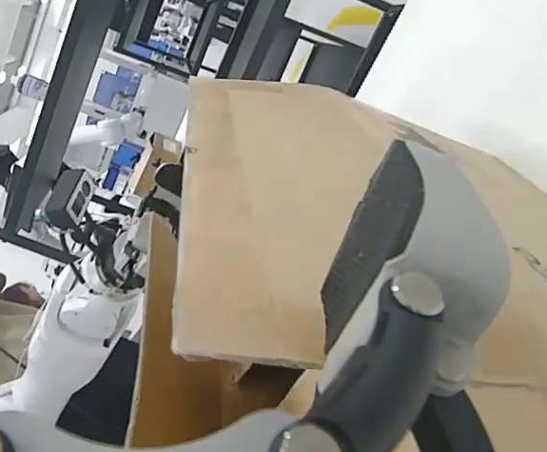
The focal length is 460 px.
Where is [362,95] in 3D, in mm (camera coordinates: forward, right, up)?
(716, 135, 189)

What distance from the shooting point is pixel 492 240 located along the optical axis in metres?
0.093

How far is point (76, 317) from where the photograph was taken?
575 millimetres

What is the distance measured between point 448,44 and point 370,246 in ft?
1.747

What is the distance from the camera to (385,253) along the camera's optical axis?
0.308ft

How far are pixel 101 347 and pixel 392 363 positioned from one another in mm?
635

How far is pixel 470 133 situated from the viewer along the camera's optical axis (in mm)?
483

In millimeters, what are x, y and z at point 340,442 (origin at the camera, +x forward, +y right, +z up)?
(73, 8, -29)

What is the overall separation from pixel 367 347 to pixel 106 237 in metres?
0.485

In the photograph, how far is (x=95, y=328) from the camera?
1.984 feet

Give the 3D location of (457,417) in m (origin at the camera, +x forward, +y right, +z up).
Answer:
(0.093, 0.030, -0.031)

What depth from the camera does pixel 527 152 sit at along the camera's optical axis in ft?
1.366

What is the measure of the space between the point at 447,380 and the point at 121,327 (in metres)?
0.610

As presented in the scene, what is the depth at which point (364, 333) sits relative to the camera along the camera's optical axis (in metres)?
0.084

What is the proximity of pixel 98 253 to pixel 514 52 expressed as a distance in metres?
0.466

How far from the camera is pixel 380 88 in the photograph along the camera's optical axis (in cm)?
66.9

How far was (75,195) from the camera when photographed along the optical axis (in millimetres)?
472
